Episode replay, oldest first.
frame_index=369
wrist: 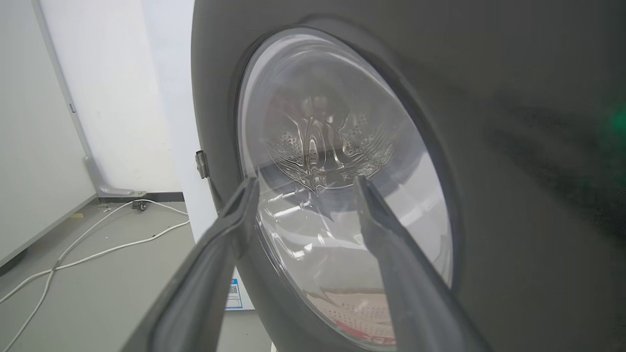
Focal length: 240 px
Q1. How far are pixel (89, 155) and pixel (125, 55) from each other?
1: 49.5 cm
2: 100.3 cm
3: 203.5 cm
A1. 1

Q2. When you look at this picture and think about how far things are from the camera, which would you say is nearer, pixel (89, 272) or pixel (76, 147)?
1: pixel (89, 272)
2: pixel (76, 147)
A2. 1

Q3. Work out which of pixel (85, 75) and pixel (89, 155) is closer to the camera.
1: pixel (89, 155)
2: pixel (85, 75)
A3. 2

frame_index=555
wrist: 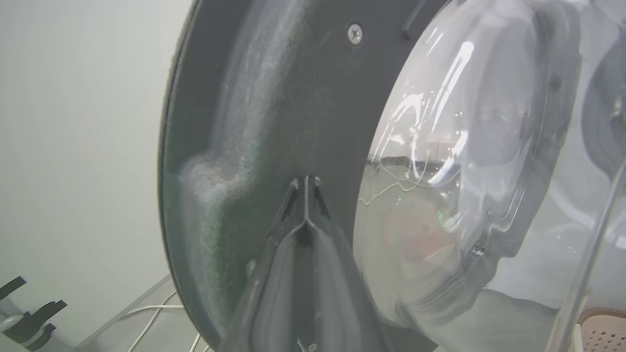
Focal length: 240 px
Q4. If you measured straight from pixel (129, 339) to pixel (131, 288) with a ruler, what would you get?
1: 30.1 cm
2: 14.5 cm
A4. 2

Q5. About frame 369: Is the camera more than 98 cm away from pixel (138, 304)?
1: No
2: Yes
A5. 1

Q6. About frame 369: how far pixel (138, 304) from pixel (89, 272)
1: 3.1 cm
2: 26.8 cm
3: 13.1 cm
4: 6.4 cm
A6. 2

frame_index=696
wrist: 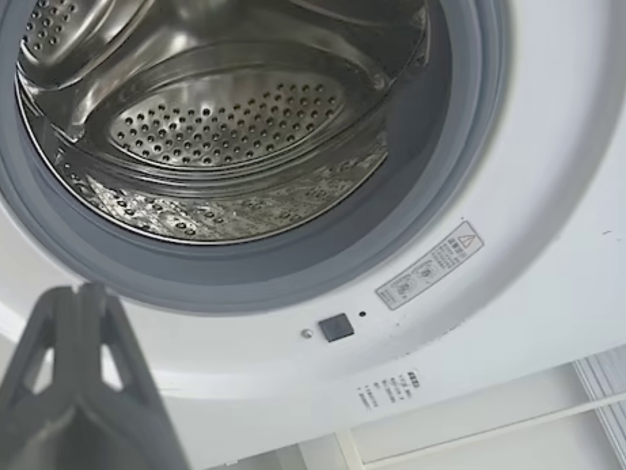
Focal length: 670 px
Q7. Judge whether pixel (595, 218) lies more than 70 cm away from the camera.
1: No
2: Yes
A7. 1

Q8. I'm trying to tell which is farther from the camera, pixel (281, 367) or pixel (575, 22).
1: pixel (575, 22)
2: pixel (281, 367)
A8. 2

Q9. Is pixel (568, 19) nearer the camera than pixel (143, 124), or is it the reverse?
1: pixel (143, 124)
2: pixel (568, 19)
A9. 2

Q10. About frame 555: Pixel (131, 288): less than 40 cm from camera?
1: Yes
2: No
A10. 2

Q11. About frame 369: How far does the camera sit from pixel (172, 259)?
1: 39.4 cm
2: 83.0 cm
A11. 2

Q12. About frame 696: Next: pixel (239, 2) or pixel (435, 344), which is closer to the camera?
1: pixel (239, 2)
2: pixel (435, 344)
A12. 2

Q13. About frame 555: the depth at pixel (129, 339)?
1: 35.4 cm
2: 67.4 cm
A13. 2

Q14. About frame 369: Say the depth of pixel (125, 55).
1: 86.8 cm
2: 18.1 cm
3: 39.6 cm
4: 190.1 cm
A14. 1

